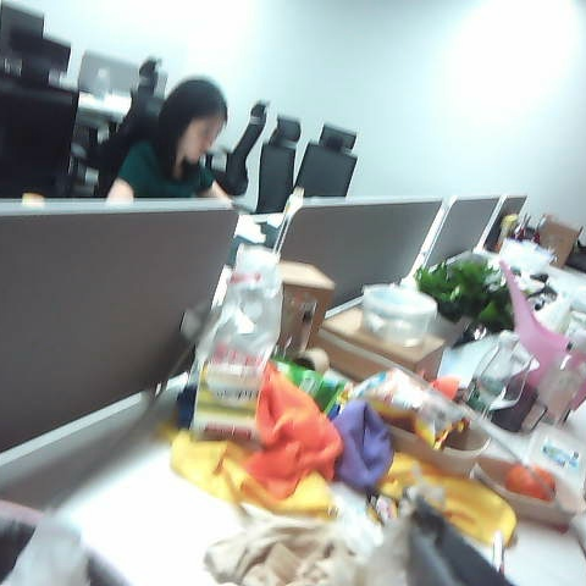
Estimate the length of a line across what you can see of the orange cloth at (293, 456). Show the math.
Actual size ≈ 15.4 cm
Edge pixels: (285, 496), (306, 395)
Size in pixels = sqrt((306 - 285)^2 + (496 - 395)^2) = 103 px
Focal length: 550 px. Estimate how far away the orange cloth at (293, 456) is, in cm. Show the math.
Depth = focal length * actual size / size in pixels = 550 * 15.4 / 103 = 82.2 cm
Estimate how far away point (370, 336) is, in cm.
120.4
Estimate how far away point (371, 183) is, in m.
4.447
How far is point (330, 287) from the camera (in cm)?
99.8
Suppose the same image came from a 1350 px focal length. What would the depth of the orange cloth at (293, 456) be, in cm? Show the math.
Depth = focal length * actual size / size in pixels = 1350 * 15.4 / 103 = 201.8 cm
